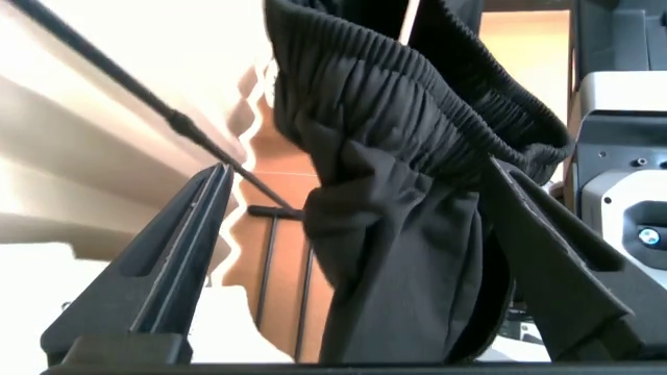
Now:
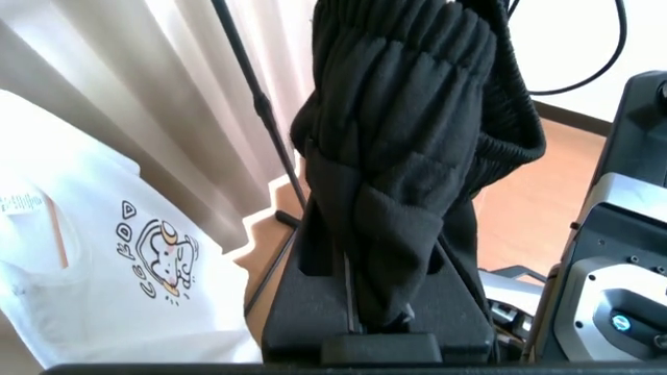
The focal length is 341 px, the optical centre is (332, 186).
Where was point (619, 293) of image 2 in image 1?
[640, 207]
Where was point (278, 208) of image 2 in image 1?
[249, 204]
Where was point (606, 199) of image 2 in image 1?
[594, 106]
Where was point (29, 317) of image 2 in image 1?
out of view
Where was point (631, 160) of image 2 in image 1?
[605, 51]
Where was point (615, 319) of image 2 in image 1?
[642, 235]
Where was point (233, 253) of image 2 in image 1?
[219, 270]
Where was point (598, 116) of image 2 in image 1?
out of view
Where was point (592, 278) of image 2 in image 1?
[608, 201]
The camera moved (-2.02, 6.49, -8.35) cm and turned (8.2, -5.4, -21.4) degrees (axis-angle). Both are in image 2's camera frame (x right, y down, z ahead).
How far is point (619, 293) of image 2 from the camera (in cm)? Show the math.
Same point in image 1: (640, 207)
Lens distortion: small
Corrected for the turn = (640, 207) rotated by (-8.2, 5.4, 21.4) degrees = (676, 395)
Disparity in y = 395 - 293 = 102 px
Pixels from centre = 395 - 186 = 209 px
Depth = (focal length * move down - pixels from centre * move ahead) / disparity = (341 * 6.49 - 209 * (-8.35)) / 102 = (2213.09 - (-1745.15)) / 102 = 3958.24 / 102 = 38.8 cm
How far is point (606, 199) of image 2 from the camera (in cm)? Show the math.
Same point in image 1: (594, 106)
Lens distortion: small
Corrected for the turn = (594, 106) rotated by (-8.2, 5.4, 21.4) degrees = (651, 265)
Disparity in y = 265 - 199 = 66 px
Pixels from centre = 265 - 186 = 79 px
Depth = (focal length * move down - pixels from centre * move ahead) / disparity = (341 * 6.49 - 79 * (-8.35)) / 66 = (2213.09 - (-659.65)) / 66 = 2872.74 / 66 = 43.5 cm
